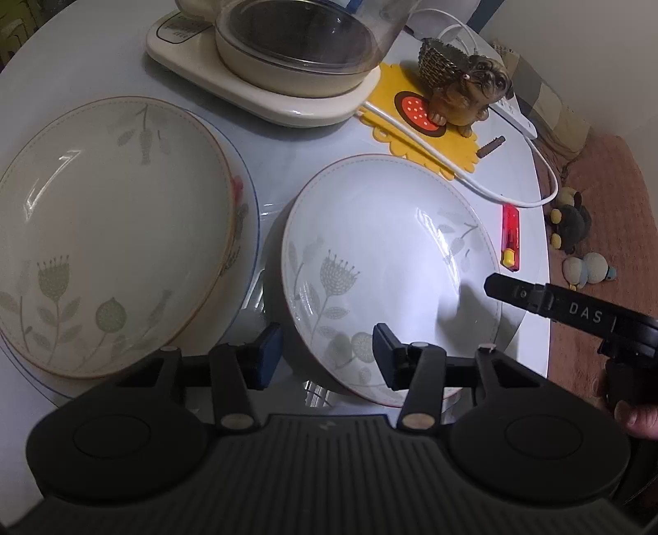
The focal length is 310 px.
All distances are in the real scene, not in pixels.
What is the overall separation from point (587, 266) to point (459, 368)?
1329mm

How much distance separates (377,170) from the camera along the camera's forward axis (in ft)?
0.77

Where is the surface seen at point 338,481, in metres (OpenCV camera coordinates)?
(0.002, 0.039, 0.044)

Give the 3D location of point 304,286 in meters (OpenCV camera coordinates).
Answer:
(-0.017, 0.019, 0.211)

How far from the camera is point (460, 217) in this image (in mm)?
254

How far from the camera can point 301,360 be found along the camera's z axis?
0.20 metres

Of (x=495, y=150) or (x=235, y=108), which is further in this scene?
(x=495, y=150)

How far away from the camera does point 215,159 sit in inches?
6.64

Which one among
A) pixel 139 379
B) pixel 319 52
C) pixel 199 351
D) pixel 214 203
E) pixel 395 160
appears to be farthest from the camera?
pixel 395 160

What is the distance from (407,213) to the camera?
0.26 meters

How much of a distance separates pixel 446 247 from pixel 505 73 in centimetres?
20.1

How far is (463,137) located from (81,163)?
15.38 inches

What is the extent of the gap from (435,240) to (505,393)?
0.21 m

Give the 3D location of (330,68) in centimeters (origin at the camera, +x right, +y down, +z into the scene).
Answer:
(0.1, -14.3, 20.2)

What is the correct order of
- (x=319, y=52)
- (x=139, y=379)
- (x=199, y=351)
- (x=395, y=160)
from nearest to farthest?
(x=139, y=379)
(x=199, y=351)
(x=319, y=52)
(x=395, y=160)

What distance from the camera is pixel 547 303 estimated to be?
14.9 centimetres

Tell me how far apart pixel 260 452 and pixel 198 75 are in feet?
0.83

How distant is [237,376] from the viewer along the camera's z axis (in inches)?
3.17

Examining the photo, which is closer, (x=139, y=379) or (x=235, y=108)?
(x=139, y=379)

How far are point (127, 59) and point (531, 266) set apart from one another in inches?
20.24

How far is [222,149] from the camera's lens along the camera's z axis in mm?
168

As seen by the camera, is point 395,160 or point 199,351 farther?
point 395,160

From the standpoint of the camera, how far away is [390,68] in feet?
1.10
